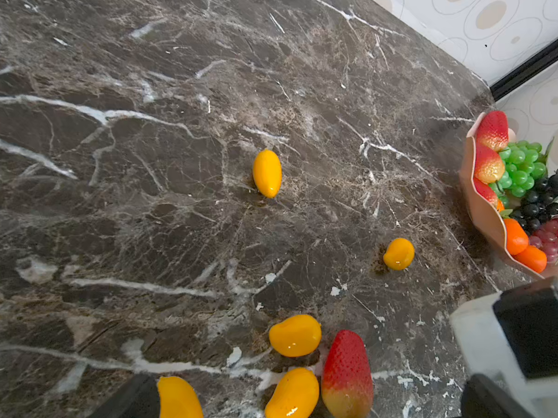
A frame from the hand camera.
Alignment to the yellow oval fruit at column 292, row 402, two components please: lateral and vertical. A rough figure will do.

0 in left; 4 in down

What's the distance to the strawberry at column 486, row 163 from the camera position? A rough figure will do.

around 16 in

How should I move, left or right, to get my gripper in line with the strawberry at column 486, row 163?

right

Looking down from my wrist, is the fruit bowl at column 486, row 219 off to my left?

no

